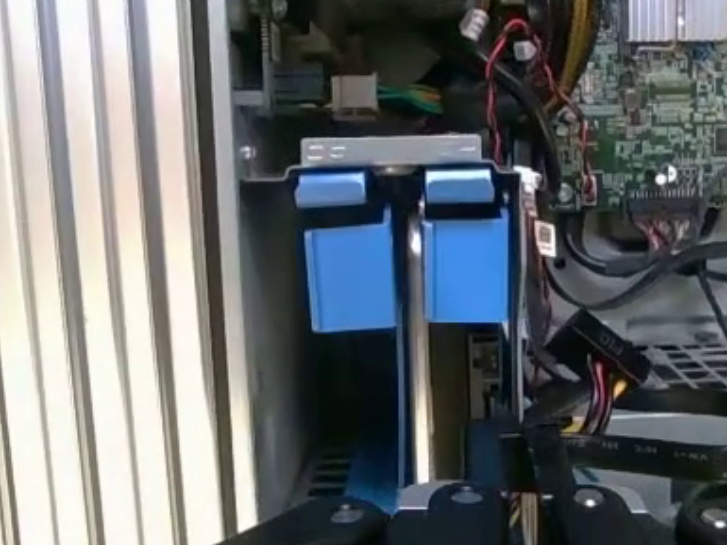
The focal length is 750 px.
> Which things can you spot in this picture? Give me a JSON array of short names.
["ridged metal panel", "blue plastic tabs", "metal bracket", "green circuit board", "cables", "black connector", "black gripper"]
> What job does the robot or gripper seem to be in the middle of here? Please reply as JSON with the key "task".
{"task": "working inside an open computer case, near the drive bays"}
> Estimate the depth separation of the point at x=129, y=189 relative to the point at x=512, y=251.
15.6cm
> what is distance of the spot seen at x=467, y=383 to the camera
19.6cm
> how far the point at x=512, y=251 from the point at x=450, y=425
4.9cm
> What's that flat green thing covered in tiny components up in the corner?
a circuit board
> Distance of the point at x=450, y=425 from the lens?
19.8cm
